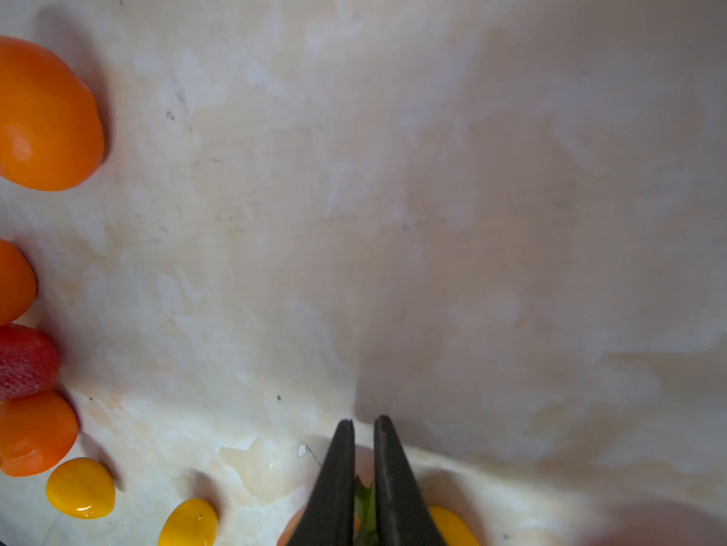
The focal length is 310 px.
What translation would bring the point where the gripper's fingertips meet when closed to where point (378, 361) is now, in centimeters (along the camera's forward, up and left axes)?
(-0.1, 2.1, -0.6)

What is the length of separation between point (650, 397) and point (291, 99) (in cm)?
11.1

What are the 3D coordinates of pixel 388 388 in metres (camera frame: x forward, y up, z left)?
(0.097, -0.033, -0.008)

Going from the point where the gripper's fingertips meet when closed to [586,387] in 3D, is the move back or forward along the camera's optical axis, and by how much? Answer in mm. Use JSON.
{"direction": "back", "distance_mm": 22}

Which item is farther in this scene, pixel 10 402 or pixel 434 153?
pixel 10 402

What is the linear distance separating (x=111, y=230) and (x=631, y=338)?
0.177 meters

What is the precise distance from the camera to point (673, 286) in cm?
6.3

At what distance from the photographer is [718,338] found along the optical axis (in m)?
0.063

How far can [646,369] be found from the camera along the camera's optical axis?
2.71 inches

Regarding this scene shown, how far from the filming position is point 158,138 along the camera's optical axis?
103mm

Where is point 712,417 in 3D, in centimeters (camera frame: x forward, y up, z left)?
(6.7, -2.9, -7.4)

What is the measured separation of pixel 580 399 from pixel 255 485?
0.431ft

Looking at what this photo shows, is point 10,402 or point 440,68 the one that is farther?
point 10,402

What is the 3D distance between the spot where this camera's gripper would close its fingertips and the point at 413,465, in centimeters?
2.1

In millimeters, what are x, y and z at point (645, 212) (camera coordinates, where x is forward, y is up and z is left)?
(61, 11, -56)

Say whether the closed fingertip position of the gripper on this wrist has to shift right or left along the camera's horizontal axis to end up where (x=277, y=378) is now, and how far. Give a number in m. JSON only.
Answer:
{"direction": "left", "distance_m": 0.030}

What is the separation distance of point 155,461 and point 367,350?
0.150m

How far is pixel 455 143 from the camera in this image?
0.070m

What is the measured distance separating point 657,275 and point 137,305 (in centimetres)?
17.5

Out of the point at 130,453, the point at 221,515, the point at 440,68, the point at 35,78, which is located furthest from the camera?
the point at 130,453

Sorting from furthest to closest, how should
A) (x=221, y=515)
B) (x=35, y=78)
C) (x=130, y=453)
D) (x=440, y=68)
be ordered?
1. (x=130, y=453)
2. (x=221, y=515)
3. (x=35, y=78)
4. (x=440, y=68)

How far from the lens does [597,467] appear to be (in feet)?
0.259

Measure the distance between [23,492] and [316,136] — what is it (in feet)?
1.347

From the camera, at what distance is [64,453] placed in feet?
0.601

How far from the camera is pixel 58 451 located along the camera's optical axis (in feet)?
0.587

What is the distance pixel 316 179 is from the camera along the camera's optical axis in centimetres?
8.6

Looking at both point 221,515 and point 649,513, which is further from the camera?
point 221,515
